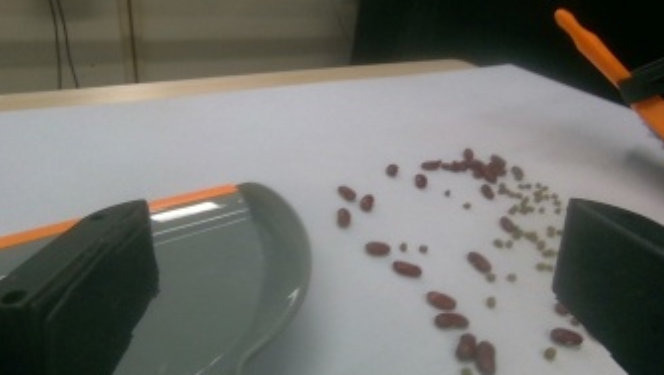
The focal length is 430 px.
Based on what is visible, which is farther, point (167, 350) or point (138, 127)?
point (138, 127)

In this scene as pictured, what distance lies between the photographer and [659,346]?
7.0cm

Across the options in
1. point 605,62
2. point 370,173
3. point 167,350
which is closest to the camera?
point 167,350

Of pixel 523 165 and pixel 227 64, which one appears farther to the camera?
pixel 227 64

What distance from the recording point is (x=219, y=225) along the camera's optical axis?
0.251m

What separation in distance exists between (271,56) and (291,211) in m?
1.495

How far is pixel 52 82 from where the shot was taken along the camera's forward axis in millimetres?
1216

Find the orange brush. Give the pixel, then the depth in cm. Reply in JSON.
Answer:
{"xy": [655, 120], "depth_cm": 37.1}

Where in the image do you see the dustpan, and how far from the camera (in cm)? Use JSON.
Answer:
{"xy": [219, 286], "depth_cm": 21.3}

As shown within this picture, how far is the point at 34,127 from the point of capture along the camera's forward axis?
1.050 feet

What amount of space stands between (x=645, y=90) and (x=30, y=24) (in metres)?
1.367

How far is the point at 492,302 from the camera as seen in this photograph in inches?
9.22

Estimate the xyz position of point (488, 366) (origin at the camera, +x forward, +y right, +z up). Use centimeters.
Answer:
(19.6, 7.0, -8.0)

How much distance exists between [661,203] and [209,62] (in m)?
1.424

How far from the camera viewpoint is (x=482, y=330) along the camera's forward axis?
8.54 inches

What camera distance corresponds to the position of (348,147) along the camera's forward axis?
36.9cm

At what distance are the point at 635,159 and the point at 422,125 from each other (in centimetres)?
21.4

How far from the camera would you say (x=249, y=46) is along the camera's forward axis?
1561mm

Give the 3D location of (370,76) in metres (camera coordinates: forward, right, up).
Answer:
(0.608, 0.053, 0.156)
